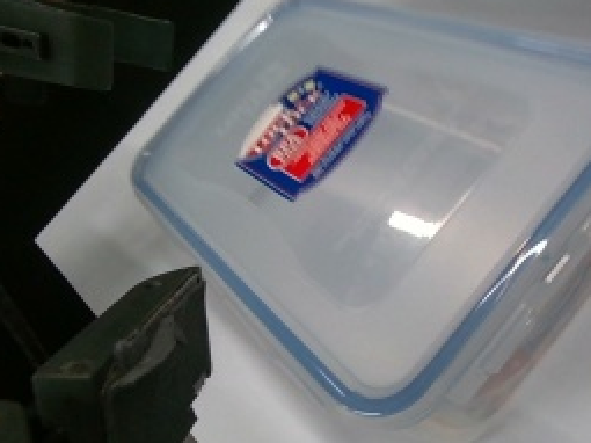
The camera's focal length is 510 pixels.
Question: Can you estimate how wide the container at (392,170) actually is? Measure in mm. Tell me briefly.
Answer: In reality, the container at (392,170) is 122 millimeters wide.

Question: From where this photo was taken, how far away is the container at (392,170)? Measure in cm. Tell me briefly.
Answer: The camera is separated from the container at (392,170) by 15.4 centimeters.

